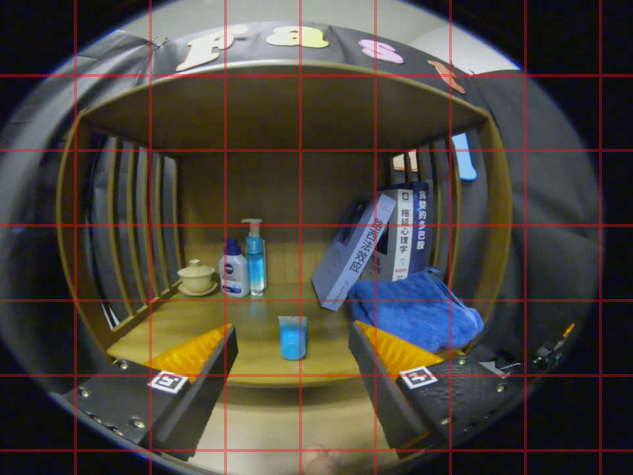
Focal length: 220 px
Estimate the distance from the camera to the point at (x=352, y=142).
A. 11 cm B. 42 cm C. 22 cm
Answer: B
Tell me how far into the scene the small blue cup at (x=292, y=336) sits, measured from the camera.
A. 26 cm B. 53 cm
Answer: A
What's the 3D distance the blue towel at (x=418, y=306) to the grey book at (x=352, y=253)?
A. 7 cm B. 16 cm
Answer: B
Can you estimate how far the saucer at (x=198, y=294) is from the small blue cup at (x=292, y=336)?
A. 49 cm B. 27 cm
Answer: B
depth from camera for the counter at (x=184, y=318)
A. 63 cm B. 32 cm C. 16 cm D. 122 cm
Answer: B
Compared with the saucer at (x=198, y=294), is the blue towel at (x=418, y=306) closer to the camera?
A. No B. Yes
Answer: B
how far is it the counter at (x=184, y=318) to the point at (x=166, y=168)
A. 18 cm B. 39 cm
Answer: B
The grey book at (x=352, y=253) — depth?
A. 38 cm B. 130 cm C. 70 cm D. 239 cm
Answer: A
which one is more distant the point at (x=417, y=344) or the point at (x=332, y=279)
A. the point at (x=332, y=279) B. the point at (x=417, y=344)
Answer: A
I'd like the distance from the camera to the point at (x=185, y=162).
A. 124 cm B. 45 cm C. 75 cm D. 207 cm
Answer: B
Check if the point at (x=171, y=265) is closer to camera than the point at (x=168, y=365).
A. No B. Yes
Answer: A
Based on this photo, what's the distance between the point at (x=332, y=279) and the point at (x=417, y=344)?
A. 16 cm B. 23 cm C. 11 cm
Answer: B
